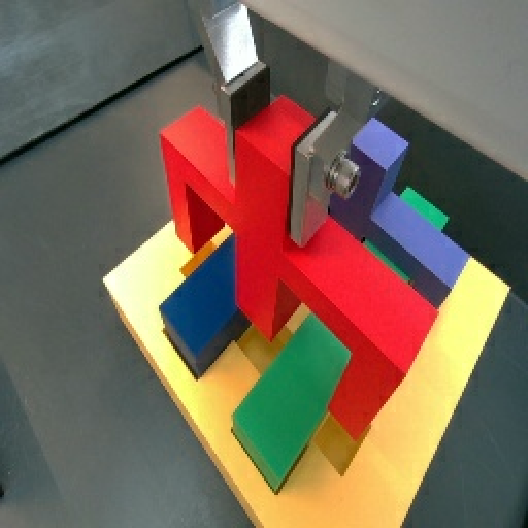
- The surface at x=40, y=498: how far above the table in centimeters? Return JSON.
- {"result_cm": 0.0}
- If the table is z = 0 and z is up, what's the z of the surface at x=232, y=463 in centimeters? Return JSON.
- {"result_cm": 5.4}
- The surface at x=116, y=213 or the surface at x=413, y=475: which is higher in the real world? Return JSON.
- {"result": "surface at x=413, y=475"}
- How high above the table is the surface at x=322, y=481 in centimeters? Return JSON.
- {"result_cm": 5.4}
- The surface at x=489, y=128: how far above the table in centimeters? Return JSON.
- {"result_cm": 22.8}
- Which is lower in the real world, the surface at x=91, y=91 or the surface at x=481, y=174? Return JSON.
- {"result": "surface at x=91, y=91"}
